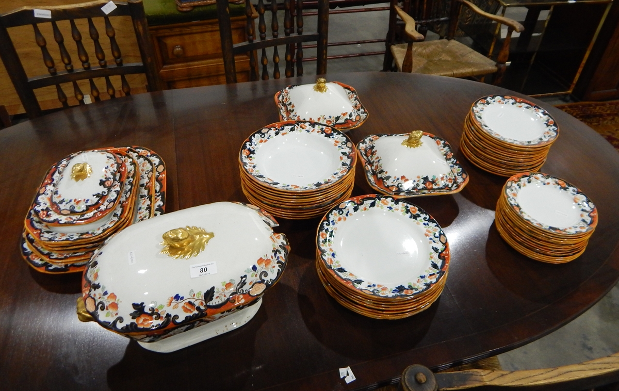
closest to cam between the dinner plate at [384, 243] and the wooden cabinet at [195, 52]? the dinner plate
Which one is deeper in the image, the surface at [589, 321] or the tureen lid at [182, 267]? the surface at [589, 321]
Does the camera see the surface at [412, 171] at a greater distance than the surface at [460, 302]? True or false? true
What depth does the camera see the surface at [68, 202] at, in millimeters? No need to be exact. 1011 mm
